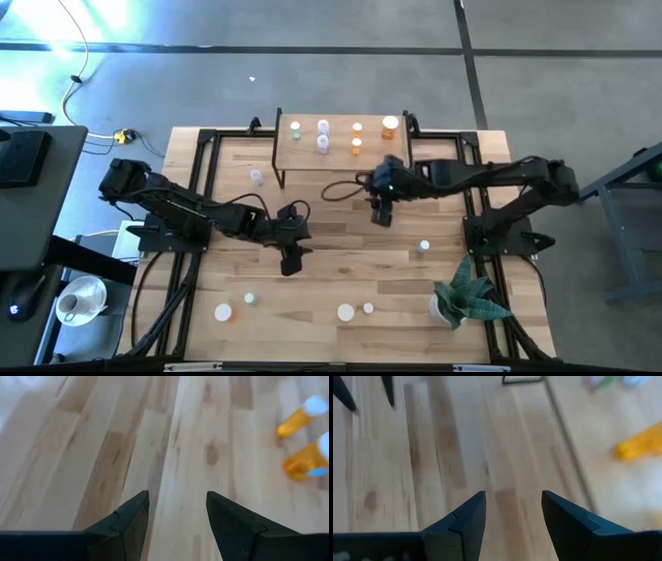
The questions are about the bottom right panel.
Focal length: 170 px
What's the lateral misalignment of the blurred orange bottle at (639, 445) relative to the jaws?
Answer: 14.6 centimetres to the right to line up with the blurred orange bottle at (639, 445).
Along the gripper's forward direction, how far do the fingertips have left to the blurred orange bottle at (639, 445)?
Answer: About 8.8 centimetres, forward only.
